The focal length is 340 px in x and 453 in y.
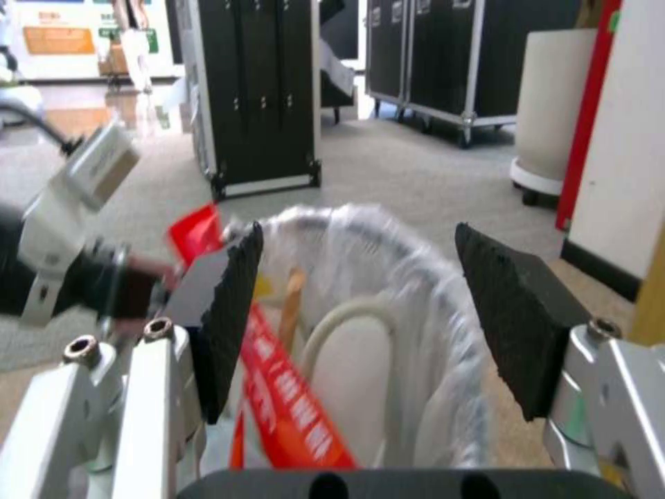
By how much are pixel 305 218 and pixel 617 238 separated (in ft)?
3.19

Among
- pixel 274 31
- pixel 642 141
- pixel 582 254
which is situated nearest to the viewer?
pixel 642 141

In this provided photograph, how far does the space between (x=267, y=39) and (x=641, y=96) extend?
1.17 meters

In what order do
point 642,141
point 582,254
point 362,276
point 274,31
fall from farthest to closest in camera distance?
point 274,31, point 582,254, point 642,141, point 362,276

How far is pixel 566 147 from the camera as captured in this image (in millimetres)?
1268

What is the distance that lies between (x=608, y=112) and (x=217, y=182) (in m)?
1.31

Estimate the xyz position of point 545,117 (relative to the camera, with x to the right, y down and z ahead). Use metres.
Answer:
(0.822, -0.386, 1.293)

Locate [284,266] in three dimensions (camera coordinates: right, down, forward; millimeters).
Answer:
(-39, 10, 265)

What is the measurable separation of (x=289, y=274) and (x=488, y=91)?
6.884ft

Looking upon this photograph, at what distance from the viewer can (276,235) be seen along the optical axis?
0.26 m

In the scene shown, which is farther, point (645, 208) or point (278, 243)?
point (645, 208)

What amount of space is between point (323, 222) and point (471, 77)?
6.495 ft

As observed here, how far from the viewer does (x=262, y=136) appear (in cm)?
141.1

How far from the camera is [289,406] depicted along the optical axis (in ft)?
0.52

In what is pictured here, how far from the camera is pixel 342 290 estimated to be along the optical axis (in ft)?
0.84

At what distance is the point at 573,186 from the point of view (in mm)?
1154

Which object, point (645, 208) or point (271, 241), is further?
point (645, 208)

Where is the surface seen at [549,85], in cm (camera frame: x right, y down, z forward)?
(81.6, -46.6, 125.7)

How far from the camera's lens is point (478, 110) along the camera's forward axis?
6.574 feet

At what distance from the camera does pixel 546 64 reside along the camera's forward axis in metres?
1.25

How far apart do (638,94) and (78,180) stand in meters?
1.10

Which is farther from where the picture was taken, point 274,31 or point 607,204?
point 274,31

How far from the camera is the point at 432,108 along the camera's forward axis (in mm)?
2283
